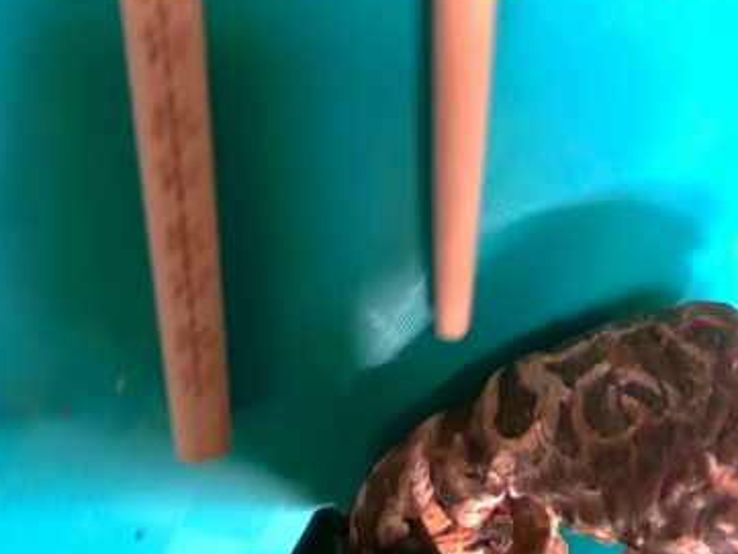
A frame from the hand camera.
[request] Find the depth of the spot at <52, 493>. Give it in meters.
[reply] Approx. 0.092 m.
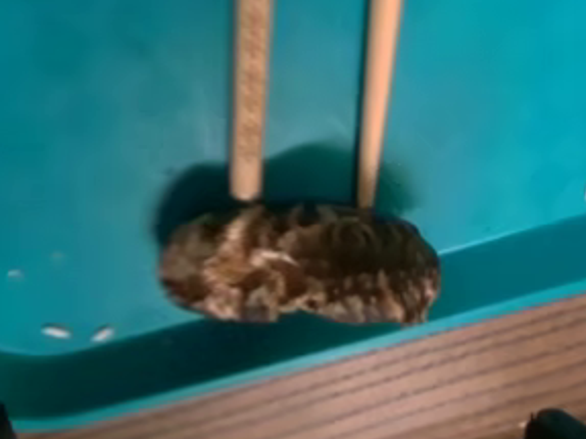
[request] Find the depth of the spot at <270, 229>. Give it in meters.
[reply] Approx. 0.157 m.
